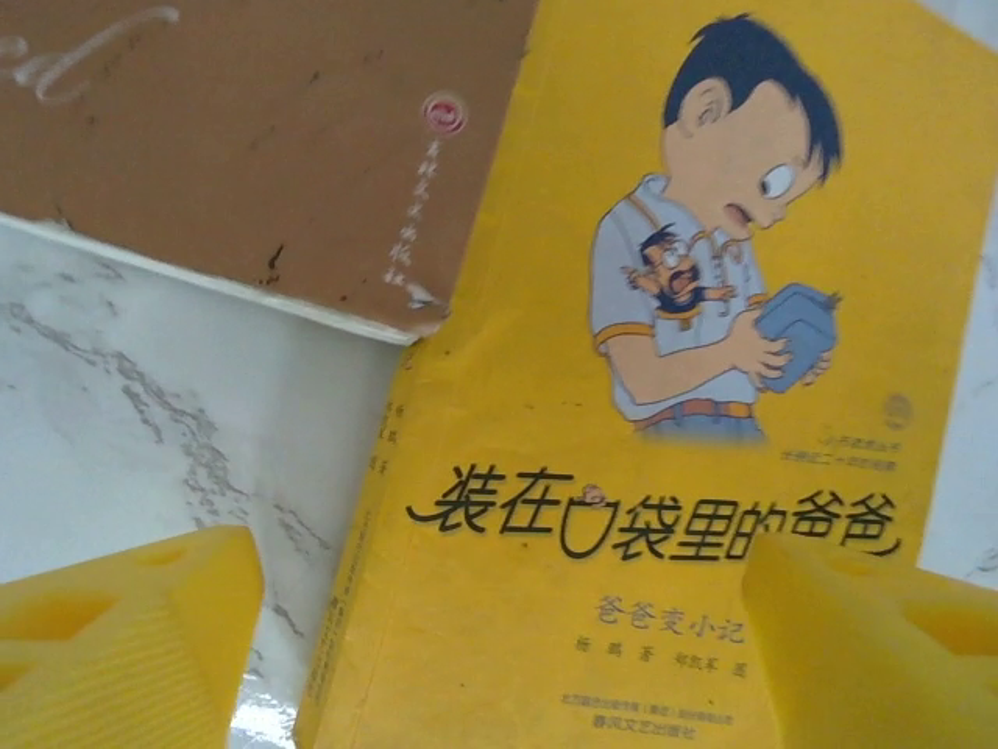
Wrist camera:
Image-frame vertical shift to point the gripper at the brown book near column 265, row 141: up
the brown book near column 265, row 141 depth along approach from the jaw tips: 38 mm
pre-approach TCP alignment for the glossy yellow paperback near column 624, row 390: right: 27 mm / up: 1 mm
jaw tips to the glossy yellow paperback near column 624, row 390 forward along the gripper's pointing direction: 50 mm
the brown book near column 265, row 141 side-to-side offset from the gripper axis: left: 40 mm
